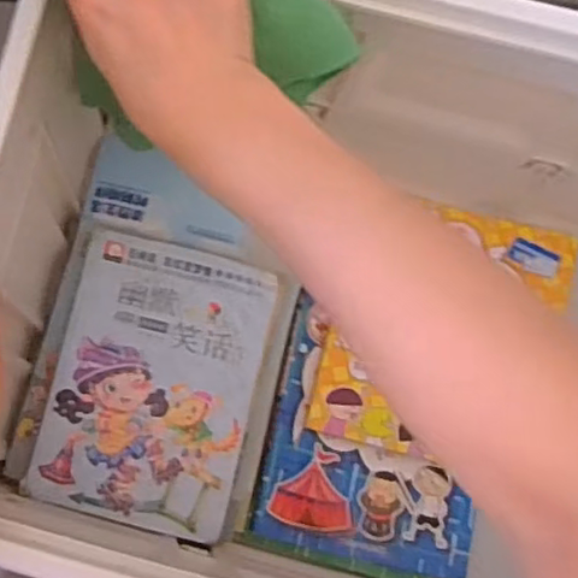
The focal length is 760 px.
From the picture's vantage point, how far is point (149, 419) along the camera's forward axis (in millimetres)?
539

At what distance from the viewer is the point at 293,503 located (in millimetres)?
599

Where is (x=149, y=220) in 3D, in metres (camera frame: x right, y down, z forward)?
(-0.112, -0.053, 0.596)

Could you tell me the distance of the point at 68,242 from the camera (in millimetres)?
576

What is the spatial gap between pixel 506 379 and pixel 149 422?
1.042 feet

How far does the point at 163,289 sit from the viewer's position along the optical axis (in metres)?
0.556

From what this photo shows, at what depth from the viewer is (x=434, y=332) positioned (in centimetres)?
29.8

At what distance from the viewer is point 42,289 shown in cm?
54.6

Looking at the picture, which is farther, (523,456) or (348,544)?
(348,544)

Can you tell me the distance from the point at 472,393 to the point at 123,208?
37.6 cm

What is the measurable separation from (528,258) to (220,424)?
0.295 meters

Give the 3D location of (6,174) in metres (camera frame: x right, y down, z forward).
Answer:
(-0.150, -0.061, 0.389)

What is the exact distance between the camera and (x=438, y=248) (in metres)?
0.302

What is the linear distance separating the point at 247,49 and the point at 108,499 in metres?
0.324

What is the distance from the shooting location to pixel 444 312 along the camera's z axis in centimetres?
29.7

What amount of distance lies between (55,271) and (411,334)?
0.344 meters

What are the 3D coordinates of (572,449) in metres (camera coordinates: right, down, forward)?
(0.092, 0.054, 0.268)

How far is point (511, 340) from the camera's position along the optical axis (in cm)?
28.5
